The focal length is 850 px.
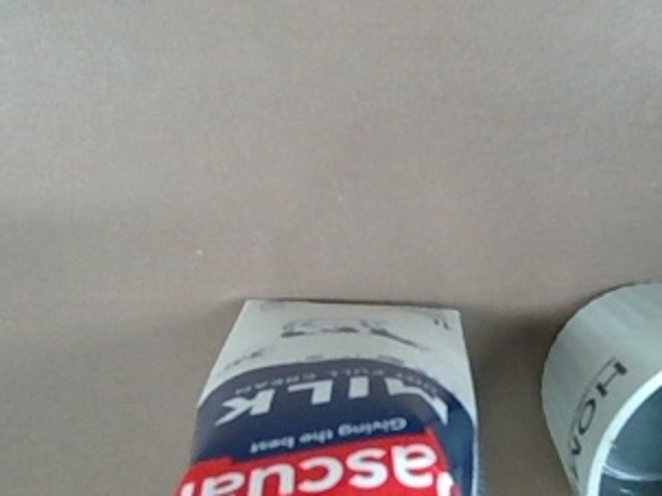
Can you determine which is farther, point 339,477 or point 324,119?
point 324,119

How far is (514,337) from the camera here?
11.65 inches

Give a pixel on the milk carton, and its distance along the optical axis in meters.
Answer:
[322, 486], 0.135 meters

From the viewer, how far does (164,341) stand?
30.8cm

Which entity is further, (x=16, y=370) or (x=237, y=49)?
(x=16, y=370)

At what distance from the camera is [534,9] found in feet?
0.924

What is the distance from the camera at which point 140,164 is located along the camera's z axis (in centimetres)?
30.0

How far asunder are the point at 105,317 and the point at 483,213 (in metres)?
0.140

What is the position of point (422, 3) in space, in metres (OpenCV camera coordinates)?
(0.031, -0.081, 0.285)

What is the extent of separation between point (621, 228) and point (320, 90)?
0.113m

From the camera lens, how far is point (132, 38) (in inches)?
11.62

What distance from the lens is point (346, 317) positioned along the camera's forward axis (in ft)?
0.838

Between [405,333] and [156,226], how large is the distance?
0.109 meters

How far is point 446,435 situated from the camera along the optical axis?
6.29 inches

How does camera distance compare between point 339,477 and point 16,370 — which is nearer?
point 339,477

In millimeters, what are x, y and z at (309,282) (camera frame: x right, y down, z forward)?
(-7, 13, 300)

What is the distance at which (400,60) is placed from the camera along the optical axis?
0.944 feet

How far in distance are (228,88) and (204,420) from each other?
148 mm
